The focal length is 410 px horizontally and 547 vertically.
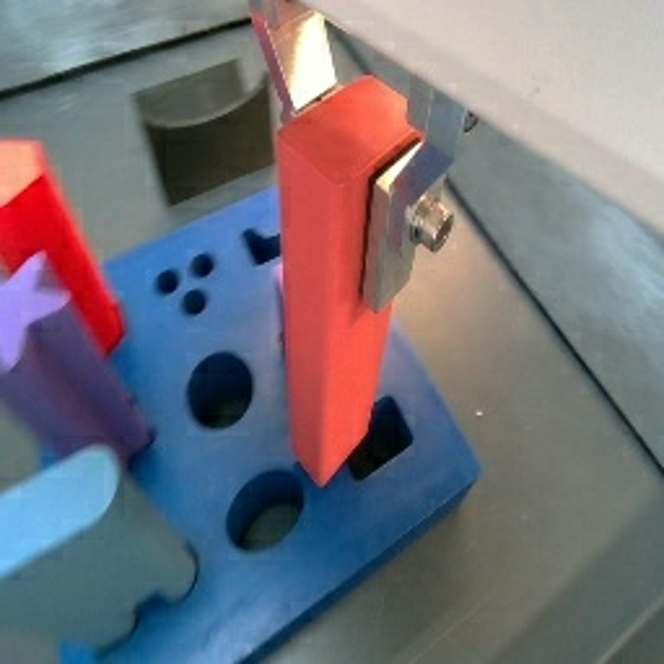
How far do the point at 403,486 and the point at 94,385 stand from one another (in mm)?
166

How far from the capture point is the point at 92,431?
0.197 meters

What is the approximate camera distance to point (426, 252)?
378mm

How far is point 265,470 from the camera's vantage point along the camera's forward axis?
0.235 metres

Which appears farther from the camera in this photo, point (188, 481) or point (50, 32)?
point (50, 32)

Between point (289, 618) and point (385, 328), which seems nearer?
point (385, 328)

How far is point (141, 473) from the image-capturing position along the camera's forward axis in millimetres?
234

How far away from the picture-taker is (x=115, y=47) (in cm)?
50.4

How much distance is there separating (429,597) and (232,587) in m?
0.124

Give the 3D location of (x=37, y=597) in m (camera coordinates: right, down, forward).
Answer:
(-0.095, 0.066, 0.134)

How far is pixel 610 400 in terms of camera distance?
31.1cm

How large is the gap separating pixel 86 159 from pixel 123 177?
0.050 m

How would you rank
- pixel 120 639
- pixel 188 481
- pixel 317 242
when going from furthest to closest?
pixel 188 481, pixel 120 639, pixel 317 242

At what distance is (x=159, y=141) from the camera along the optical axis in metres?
0.359

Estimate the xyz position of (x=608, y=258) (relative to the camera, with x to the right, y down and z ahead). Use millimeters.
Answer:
(227, -46, 321)

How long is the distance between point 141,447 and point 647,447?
1.140 ft

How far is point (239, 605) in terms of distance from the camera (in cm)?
20.5

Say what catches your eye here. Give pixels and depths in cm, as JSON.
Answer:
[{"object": "blue board", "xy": [447, 468], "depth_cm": 23.7}, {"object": "bar", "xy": [338, 286], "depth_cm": 14.0}]
